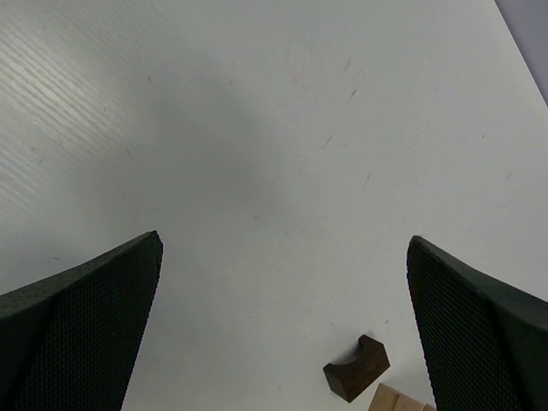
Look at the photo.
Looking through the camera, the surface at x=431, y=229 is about 0.495 m away.
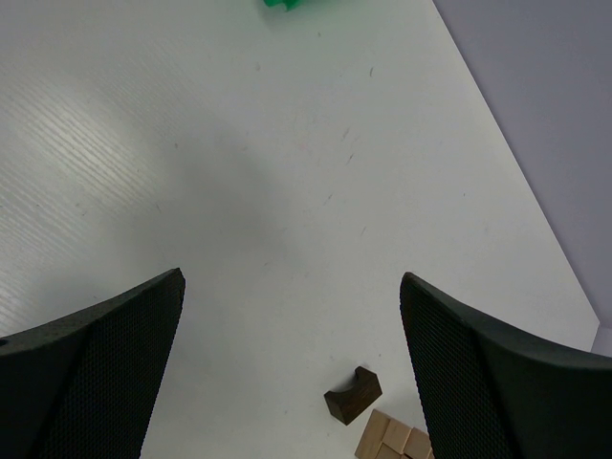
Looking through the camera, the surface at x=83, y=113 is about 0.288 m away.
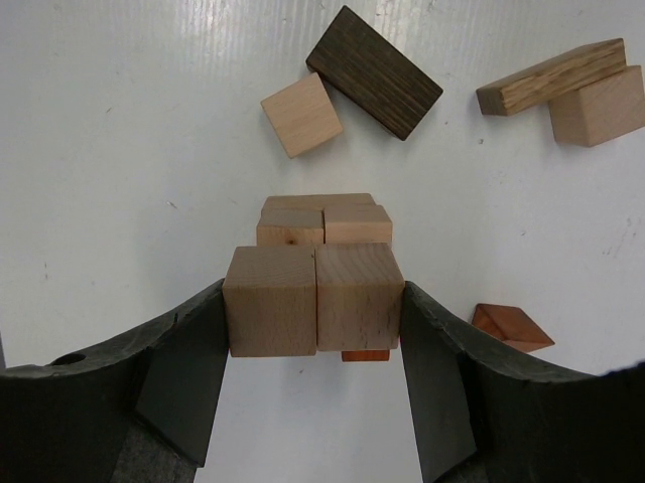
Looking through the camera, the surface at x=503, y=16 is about 0.201 m away.
